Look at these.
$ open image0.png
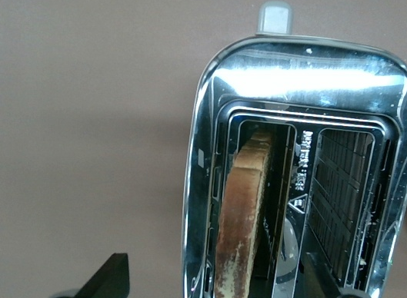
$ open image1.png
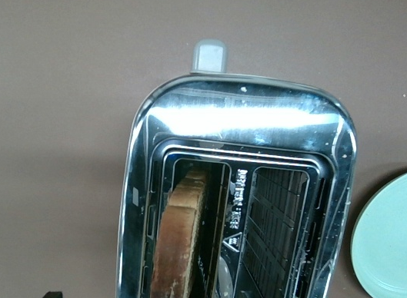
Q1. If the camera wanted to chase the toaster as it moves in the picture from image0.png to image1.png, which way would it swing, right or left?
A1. left

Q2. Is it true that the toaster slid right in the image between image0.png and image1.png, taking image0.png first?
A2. no

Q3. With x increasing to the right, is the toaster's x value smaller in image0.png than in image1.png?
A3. no

